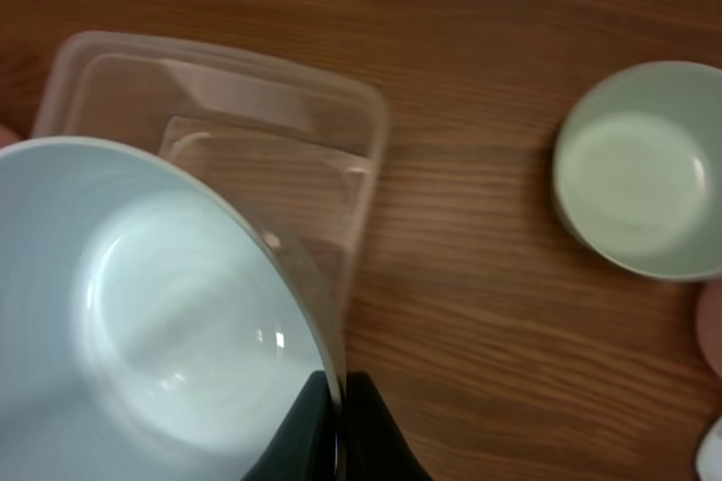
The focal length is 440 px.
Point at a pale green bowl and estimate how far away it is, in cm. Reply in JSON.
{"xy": [661, 175], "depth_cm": 27.5}
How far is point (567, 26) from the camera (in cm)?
29.2
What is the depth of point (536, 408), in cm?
27.7
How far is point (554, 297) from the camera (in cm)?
28.0
